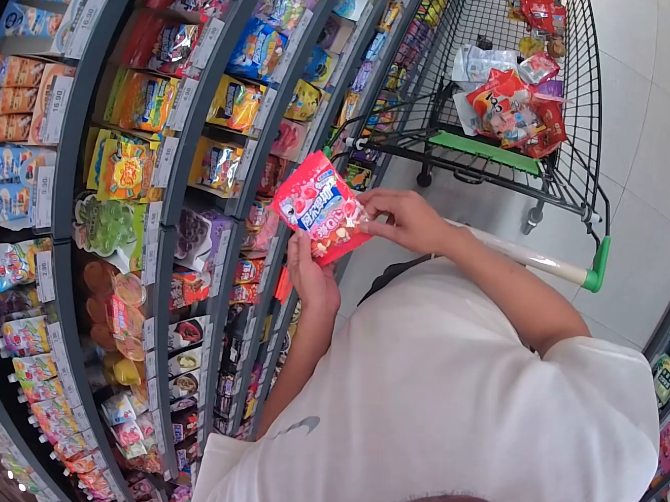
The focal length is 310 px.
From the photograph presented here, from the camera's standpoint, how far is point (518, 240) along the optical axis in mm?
1151

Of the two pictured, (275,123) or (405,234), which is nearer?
(405,234)

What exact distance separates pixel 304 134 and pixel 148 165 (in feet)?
1.60

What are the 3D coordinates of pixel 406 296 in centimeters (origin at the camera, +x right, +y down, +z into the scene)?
(9.3, 6.0, 40.0)

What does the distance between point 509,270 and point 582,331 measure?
13.8 centimetres

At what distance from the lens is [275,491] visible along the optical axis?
7.27 inches

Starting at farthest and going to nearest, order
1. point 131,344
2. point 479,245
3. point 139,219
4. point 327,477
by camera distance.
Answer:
1. point 131,344
2. point 139,219
3. point 479,245
4. point 327,477

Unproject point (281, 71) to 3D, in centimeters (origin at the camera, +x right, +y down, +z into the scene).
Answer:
(-13.3, -40.9, 62.6)

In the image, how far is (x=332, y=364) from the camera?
34.2cm

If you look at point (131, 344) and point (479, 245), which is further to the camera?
point (131, 344)

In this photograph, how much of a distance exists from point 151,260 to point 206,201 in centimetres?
25.7

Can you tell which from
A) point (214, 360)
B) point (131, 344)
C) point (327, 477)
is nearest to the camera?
point (327, 477)

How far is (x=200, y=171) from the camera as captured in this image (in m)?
0.71

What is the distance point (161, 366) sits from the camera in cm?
70.3

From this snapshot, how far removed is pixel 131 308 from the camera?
2.048 ft

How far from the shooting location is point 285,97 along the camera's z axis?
667mm

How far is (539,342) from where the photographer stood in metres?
0.33

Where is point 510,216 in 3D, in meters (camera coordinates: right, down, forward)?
(0.752, -0.150, 1.192)

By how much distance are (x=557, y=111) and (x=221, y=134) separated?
88.8 cm

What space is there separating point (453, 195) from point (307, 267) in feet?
3.41

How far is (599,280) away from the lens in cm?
33.9

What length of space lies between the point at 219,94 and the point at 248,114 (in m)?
0.09

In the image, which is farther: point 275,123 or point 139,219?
point 275,123
